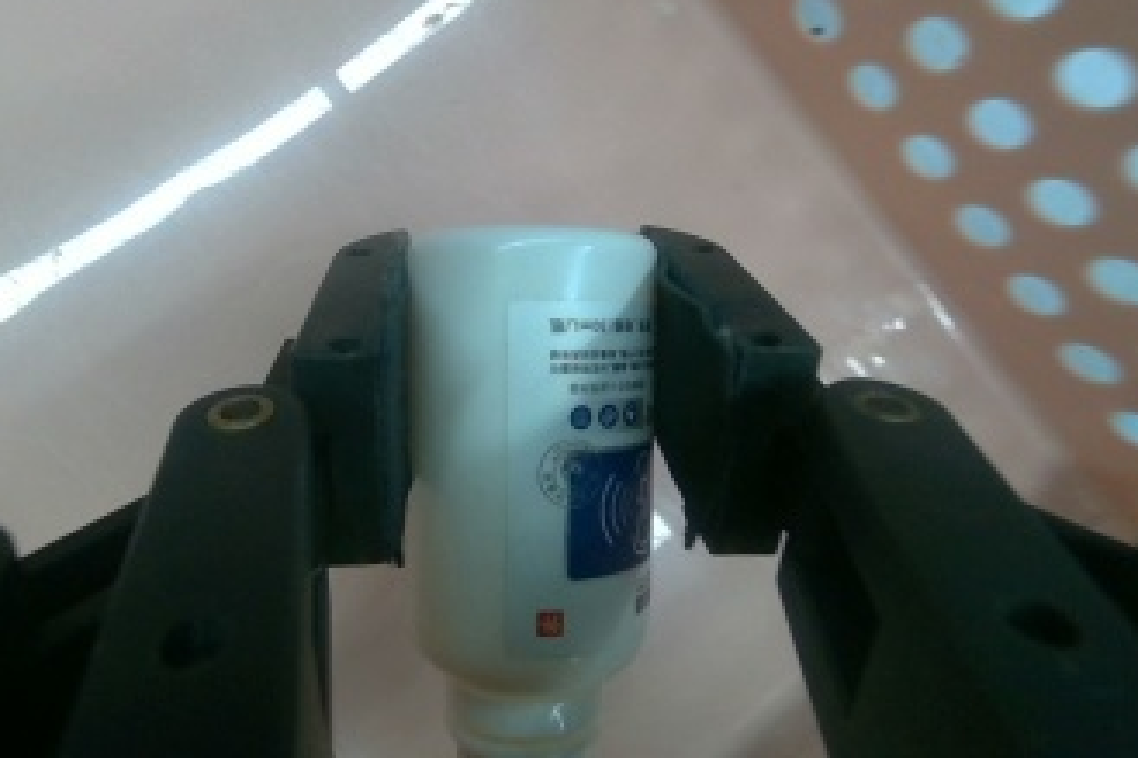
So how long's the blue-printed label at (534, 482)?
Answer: 44 mm
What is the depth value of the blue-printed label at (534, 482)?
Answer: 92 mm
